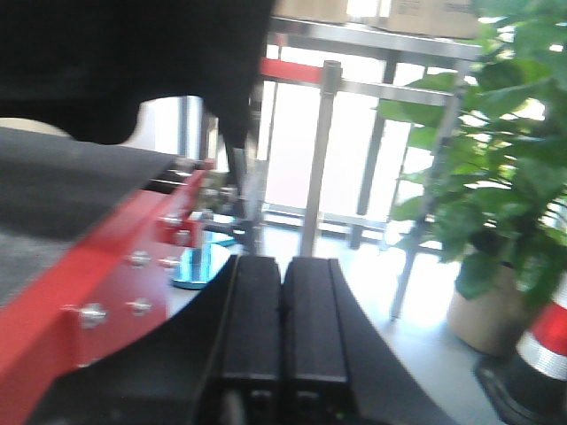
Please report the distance between the lens and the surface at [271, 377]. Measure in mm.
=> 76
Can you see whether the surface at [38, 196] or the surface at [384, 350] is farther from the camera?
=> surface at [38, 196]
Find the distance between the surface at [365, 190] and the camera. Measure in mm.
=> 1928
How far away from the viewer does the surface at [423, 132] sit? Measure in mm.
=> 1436
How far is the surface at [516, 394] from where the picture was taken? Measure in mm.
=> 1221
What's the distance to the surface at [96, 266] from the camera position? Measure in mm.
=> 339
